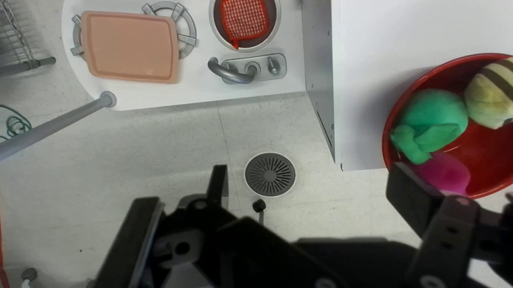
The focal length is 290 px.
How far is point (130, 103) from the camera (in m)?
0.755
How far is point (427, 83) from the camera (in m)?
0.307
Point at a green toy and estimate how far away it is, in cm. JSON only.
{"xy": [433, 122], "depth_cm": 28.6}
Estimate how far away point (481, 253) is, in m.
0.113
